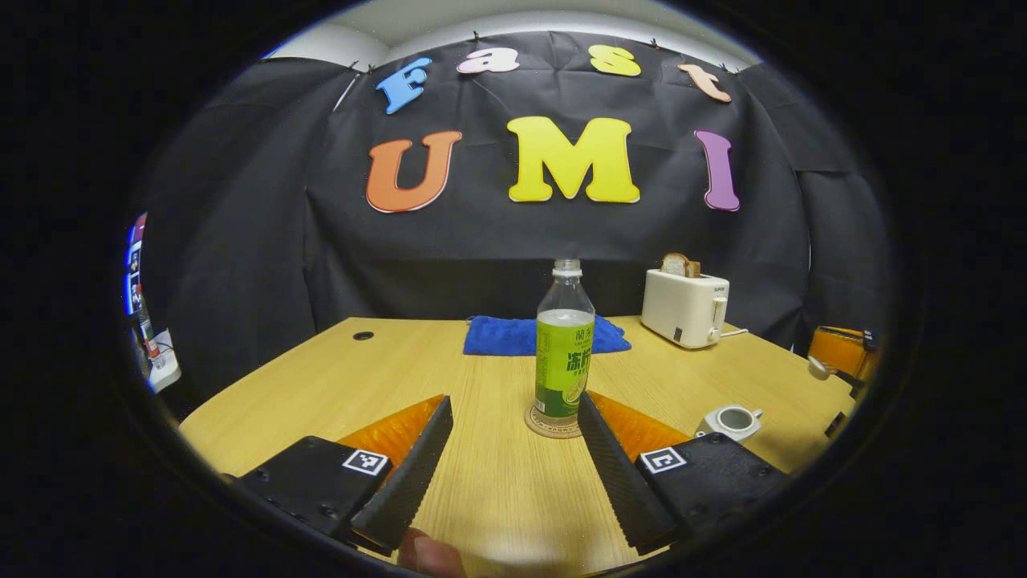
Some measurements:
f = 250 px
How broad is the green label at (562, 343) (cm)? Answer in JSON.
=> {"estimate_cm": 5.2}
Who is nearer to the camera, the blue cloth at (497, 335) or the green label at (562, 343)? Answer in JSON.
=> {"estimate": "green label"}
